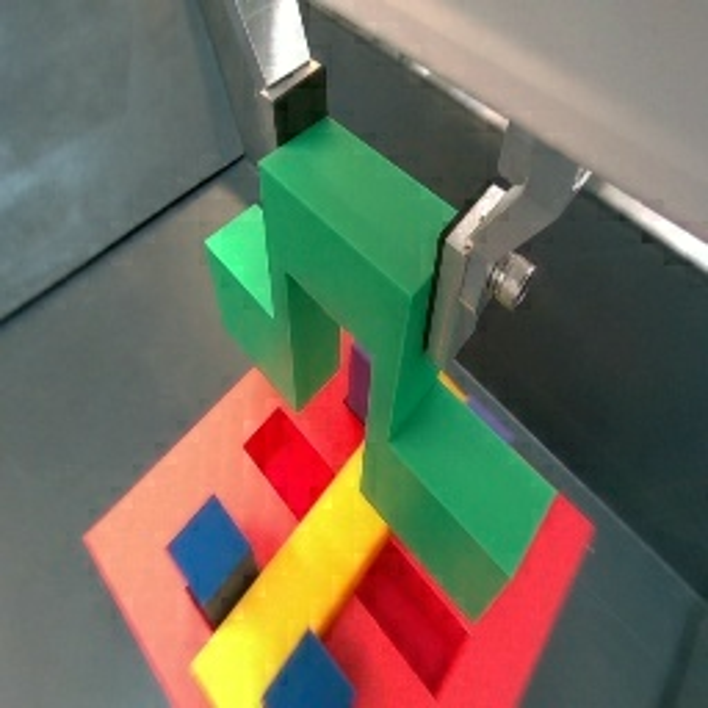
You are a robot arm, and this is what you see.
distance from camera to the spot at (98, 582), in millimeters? approx. 300 mm
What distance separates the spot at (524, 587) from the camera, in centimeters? approx. 26.0 cm
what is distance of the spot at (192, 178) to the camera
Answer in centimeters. approx. 47.7 cm
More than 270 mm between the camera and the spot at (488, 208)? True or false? false
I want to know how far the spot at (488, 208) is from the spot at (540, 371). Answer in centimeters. approx. 26.1 cm
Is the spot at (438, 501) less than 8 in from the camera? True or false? true
